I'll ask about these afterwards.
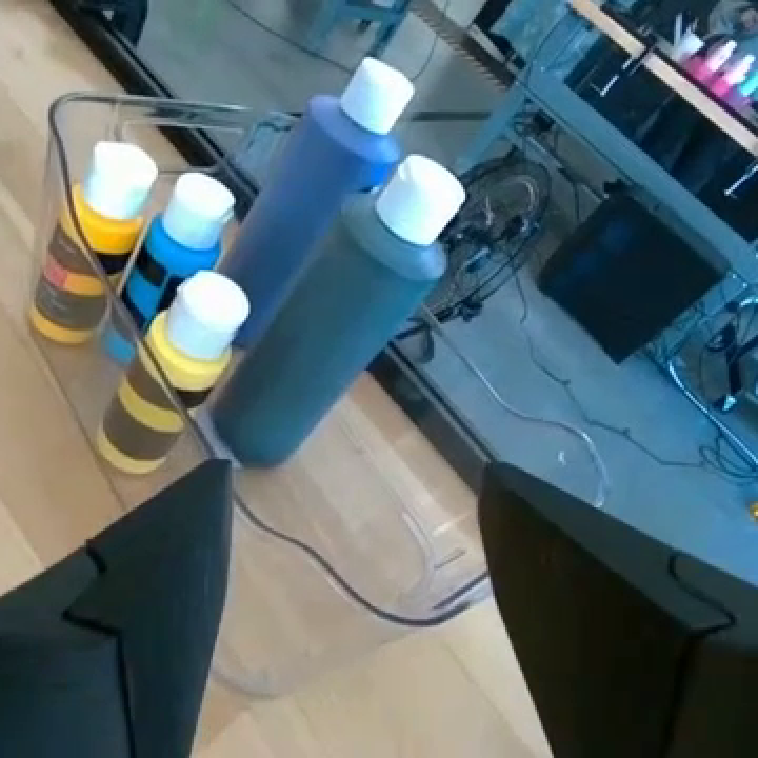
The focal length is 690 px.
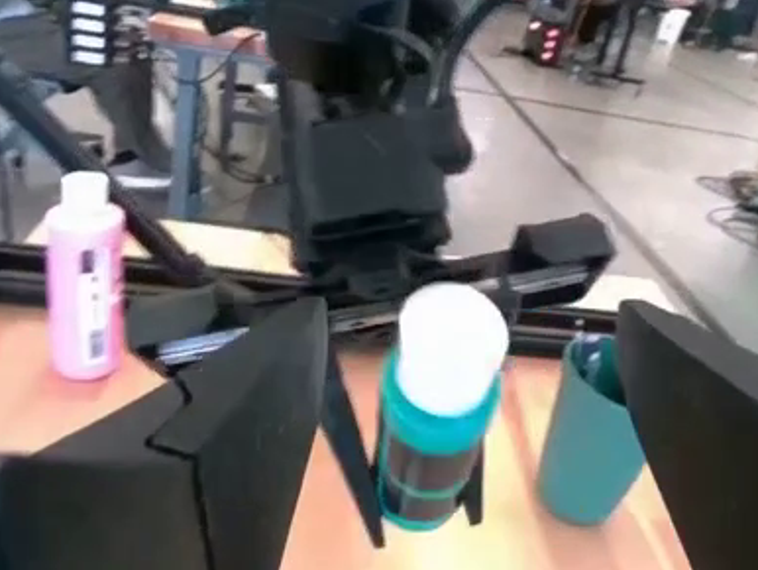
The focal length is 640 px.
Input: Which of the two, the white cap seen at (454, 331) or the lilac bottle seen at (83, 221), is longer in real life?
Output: lilac bottle
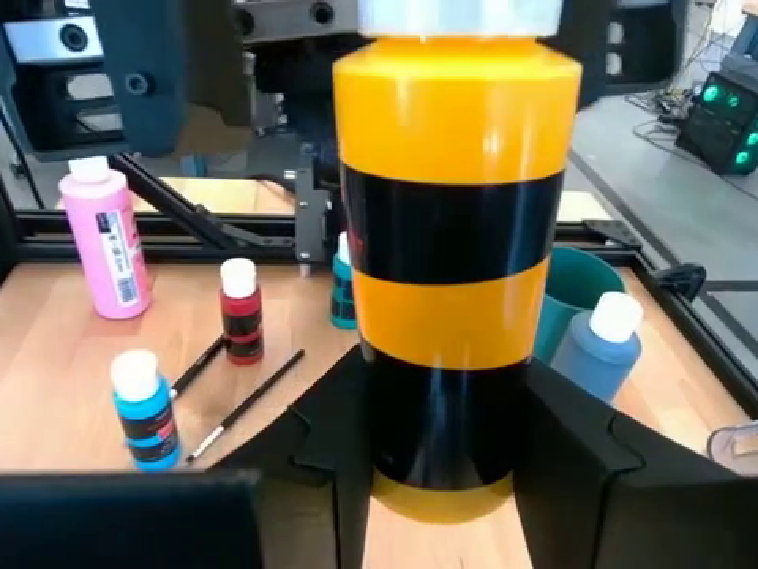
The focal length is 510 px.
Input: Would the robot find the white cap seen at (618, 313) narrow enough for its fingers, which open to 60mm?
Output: Yes
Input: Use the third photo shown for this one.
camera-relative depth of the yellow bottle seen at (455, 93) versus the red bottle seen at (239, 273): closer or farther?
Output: closer
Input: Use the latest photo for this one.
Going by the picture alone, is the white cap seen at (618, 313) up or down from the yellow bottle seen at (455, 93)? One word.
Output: down
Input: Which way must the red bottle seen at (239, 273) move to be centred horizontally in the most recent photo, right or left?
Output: right
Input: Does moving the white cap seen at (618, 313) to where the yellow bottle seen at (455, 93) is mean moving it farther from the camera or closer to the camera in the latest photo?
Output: closer
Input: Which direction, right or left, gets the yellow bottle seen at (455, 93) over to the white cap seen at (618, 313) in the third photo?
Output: right
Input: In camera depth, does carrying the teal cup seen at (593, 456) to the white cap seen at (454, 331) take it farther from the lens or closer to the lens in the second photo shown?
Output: closer
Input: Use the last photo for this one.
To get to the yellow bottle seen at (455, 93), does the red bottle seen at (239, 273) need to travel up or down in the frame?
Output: up
